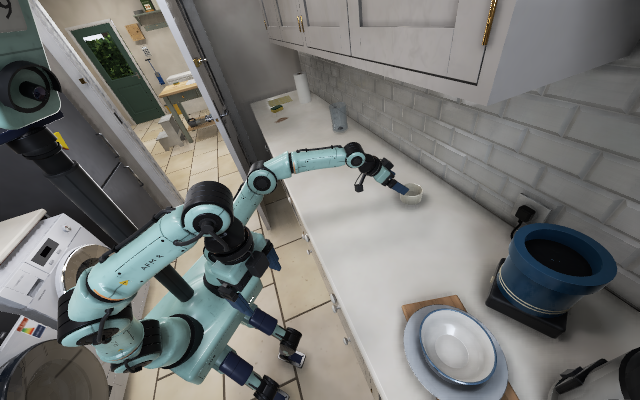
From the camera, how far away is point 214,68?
82.27 inches

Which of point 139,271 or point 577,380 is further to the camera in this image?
point 577,380

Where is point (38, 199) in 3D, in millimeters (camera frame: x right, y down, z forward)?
(-1934, -3, 1597)

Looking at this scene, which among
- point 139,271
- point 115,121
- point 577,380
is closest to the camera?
point 139,271

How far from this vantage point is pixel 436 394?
46.0 centimetres

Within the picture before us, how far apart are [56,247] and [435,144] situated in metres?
2.075

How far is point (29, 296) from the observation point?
3.664ft

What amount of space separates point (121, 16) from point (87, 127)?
502.0 centimetres

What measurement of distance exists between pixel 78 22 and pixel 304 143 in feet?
21.970

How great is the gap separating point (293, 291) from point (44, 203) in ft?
6.062

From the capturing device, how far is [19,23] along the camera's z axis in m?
0.311

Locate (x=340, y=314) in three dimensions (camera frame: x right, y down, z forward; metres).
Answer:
(0.103, 0.575, 1.167)

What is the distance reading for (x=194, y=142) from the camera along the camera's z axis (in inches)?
170.80

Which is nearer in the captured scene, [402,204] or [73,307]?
[73,307]

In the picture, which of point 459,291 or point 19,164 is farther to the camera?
point 19,164

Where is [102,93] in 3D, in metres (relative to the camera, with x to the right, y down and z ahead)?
(-1.845, -0.903, 1.972)

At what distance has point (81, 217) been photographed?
1.758m

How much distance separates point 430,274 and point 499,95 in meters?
0.497

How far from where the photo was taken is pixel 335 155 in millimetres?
713

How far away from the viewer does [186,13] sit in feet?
6.044

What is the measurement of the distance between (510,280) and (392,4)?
0.644m

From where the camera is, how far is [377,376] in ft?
1.712

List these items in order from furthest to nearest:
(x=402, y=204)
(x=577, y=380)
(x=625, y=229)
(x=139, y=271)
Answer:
(x=402, y=204), (x=625, y=229), (x=577, y=380), (x=139, y=271)
